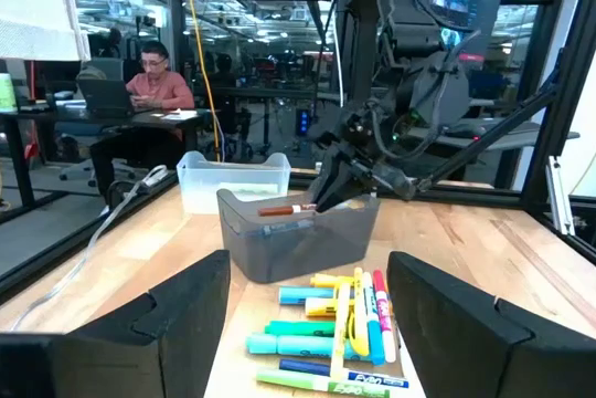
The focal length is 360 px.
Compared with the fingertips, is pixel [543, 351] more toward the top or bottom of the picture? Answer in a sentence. Pixel [543, 351] is nearer the bottom of the picture than the fingertips.
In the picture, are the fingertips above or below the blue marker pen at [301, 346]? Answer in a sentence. In the picture, the fingertips are above the blue marker pen at [301, 346].
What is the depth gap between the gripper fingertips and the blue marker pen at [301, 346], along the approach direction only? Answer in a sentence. In the gripper's forward direction, the gap from the tips to the blue marker pen at [301, 346] measures 155 mm.
